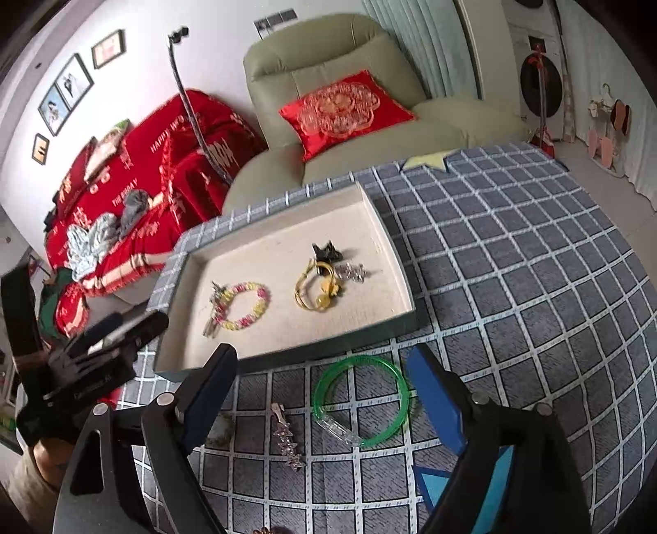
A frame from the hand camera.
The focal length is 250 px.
[request] Say the depth of pixel (156,247). Round it.
[reply] 94 cm
[request] How far away from the viewer does pixel (179,100) sit? Round it.
[reply] 102 cm
[request] Depth to pixel (183,185), please. Round it.
[reply] 76 cm
[request] Say the depth of pixel (499,221). Round it.
[reply] 23 cm
[request] From where this photo was taken, how far away is pixel (357,132)? Round it.
[reply] 71 cm
[request] ok so pixel (345,279) and pixel (513,351), which one is further away from the camera in this shot
[reply] pixel (345,279)
[request] In three-dimensional space, how far apart are pixel (345,279) and pixel (179,100)? Round it.
[reply] 155 cm
